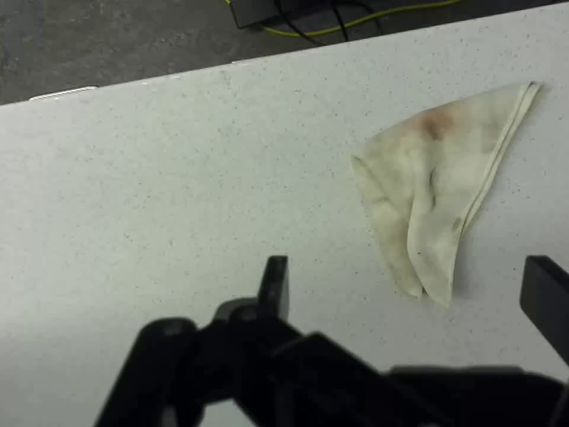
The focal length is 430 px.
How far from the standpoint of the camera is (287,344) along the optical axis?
9.8 cm

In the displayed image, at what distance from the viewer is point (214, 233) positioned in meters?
0.51

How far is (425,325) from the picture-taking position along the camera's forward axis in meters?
0.52

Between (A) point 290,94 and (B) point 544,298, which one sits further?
(A) point 290,94

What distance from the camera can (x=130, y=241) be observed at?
0.53 meters

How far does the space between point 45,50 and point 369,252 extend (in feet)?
4.24

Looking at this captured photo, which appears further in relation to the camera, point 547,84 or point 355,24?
point 355,24

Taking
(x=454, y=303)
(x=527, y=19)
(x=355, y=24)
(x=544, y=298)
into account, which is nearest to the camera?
(x=544, y=298)

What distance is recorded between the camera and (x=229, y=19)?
4.176 ft

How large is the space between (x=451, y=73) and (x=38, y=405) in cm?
65.8

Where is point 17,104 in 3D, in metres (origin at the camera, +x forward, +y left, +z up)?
(0.503, 0.292, 0.119)

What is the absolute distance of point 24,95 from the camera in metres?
1.40

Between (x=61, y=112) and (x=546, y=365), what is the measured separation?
2.094 feet

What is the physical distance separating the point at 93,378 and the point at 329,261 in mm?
345

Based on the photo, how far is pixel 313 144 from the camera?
47.5 cm

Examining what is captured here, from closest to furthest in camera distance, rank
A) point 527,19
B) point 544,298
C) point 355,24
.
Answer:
point 544,298
point 527,19
point 355,24

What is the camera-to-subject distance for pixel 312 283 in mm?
517

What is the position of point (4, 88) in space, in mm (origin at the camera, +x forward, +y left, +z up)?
(1402, 851, 383)

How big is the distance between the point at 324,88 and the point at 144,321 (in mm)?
355

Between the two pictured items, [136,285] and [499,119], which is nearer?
[499,119]

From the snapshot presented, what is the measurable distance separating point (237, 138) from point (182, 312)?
0.742 feet

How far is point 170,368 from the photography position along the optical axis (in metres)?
0.10

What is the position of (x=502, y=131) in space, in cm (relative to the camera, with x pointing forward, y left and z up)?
(44.1, -22.9, 8.7)
